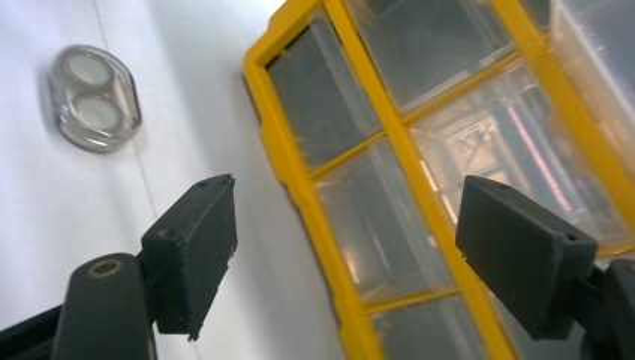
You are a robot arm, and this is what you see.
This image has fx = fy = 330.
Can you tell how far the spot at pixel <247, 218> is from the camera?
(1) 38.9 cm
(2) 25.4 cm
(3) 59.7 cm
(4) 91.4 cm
2
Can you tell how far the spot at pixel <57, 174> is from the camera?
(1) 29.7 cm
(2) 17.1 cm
2
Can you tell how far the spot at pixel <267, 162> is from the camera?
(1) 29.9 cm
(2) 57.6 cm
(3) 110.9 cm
1
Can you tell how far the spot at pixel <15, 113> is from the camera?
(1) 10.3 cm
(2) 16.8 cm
2
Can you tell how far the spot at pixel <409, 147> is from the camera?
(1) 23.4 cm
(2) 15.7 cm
1
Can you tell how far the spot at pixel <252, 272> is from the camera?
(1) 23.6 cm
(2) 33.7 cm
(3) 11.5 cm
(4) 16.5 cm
1
